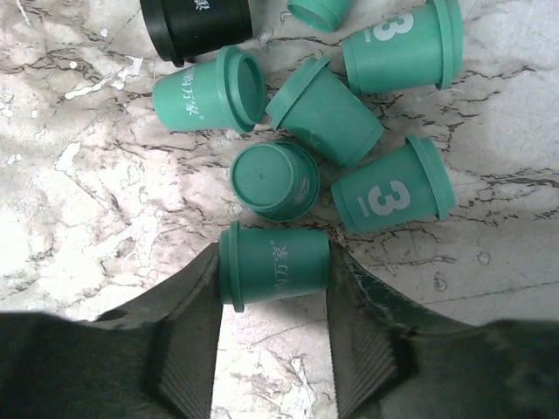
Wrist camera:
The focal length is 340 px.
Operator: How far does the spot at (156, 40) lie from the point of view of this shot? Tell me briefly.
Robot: Roughly 145 mm.
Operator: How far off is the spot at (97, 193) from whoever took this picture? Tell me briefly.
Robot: I'd estimate 179 mm.
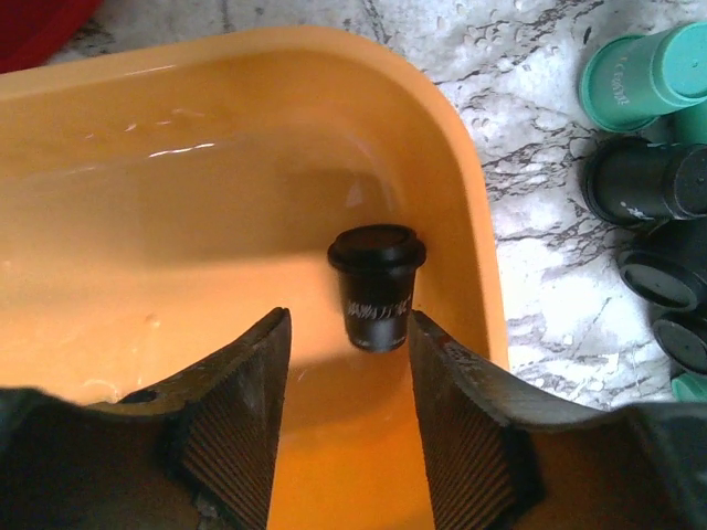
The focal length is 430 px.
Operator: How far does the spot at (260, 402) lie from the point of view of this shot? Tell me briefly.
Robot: Roughly 112 mm.
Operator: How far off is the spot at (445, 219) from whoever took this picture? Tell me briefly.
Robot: I'd estimate 133 mm.
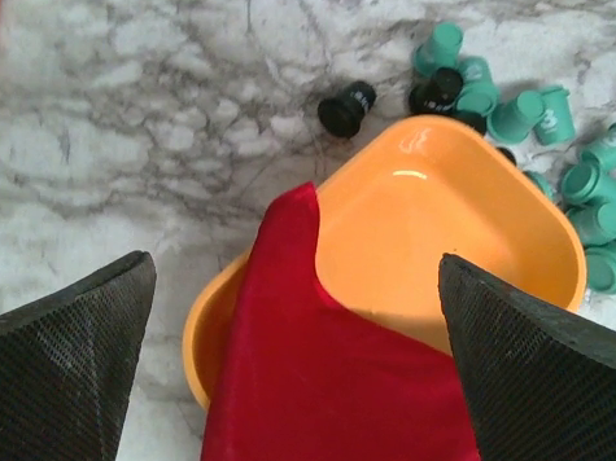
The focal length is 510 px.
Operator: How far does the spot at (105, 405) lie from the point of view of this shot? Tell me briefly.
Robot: Roughly 115 mm.
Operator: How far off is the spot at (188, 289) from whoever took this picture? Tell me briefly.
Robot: I'd estimate 353 mm.
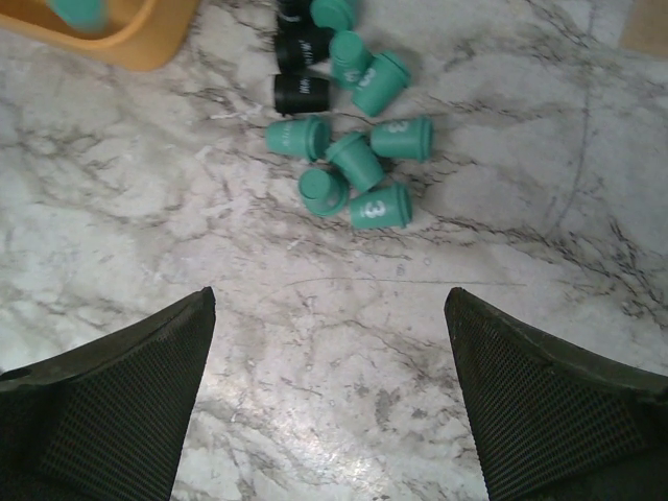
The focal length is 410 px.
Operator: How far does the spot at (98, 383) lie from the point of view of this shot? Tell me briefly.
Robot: Roughly 78 mm.
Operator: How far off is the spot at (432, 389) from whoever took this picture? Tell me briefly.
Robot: I'd estimate 317 mm.
